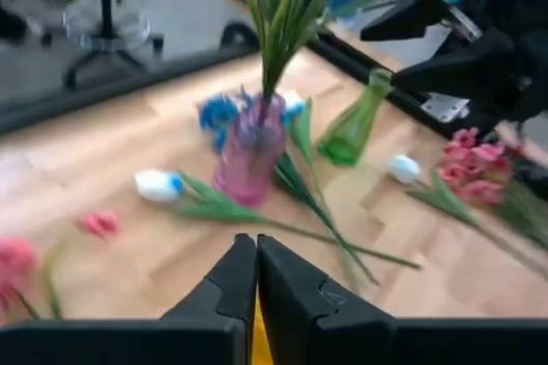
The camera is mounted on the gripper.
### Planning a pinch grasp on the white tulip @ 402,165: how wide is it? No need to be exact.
around 5 cm

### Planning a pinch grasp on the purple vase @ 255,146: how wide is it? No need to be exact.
around 6 cm

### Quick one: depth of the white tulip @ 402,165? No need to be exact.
around 46 cm

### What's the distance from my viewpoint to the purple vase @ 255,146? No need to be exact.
around 33 cm

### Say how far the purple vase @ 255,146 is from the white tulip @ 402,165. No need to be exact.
around 25 cm

